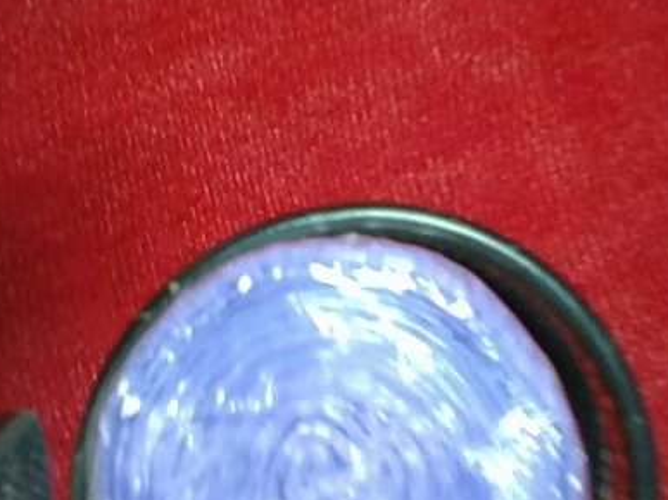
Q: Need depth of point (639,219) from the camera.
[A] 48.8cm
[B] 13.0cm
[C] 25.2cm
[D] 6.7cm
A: [C] 25.2cm
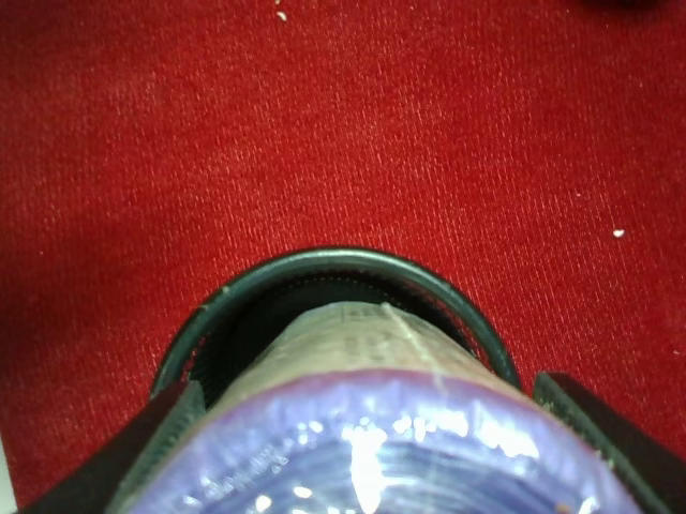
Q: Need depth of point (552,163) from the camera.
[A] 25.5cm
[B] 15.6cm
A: [A] 25.5cm
